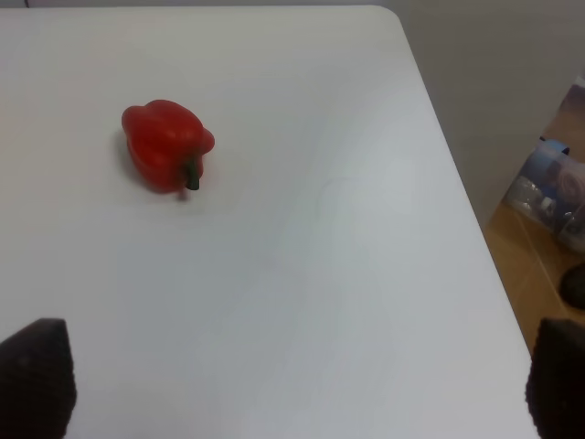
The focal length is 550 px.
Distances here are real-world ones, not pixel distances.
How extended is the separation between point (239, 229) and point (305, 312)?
3.33 inches

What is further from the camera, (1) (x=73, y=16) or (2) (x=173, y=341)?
(1) (x=73, y=16)

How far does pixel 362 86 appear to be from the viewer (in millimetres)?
517

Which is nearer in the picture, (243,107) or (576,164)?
(243,107)

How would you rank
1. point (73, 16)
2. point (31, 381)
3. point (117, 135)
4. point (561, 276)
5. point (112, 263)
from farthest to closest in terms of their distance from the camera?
point (561, 276), point (73, 16), point (117, 135), point (112, 263), point (31, 381)

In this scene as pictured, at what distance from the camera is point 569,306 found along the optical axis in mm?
1220

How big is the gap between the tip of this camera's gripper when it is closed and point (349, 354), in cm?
24.0

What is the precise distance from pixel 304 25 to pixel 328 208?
0.246 metres

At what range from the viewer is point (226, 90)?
509 mm

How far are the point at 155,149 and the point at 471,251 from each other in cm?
24.1

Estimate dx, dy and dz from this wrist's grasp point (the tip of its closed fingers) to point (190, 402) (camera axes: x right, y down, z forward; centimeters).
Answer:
(-6.4, 7.7, 21.2)

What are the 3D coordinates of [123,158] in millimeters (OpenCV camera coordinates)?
(-137, -53, 454)

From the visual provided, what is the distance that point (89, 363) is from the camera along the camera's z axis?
34.7cm

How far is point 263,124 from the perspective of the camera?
1.580 ft

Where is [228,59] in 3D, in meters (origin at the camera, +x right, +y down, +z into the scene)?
(-0.060, -0.158, 0.536)

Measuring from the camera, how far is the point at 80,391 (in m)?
0.336

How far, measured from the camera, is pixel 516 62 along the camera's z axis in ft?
2.706

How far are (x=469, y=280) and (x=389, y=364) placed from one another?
8.8 centimetres

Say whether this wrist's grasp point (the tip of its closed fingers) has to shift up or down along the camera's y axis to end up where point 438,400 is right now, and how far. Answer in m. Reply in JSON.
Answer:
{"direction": "down", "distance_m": 0.076}

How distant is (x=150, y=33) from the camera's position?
559 millimetres

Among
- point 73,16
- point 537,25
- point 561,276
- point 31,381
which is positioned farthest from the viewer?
point 561,276

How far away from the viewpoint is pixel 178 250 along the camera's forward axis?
1.310ft

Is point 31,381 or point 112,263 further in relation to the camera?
point 112,263

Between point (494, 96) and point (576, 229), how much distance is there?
1.895ft

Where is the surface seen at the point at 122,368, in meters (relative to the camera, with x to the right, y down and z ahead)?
(-0.105, 0.090, 0.346)

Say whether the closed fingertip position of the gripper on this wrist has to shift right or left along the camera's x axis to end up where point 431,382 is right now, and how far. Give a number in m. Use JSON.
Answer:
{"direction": "right", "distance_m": 0.082}

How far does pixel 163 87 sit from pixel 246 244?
0.196m
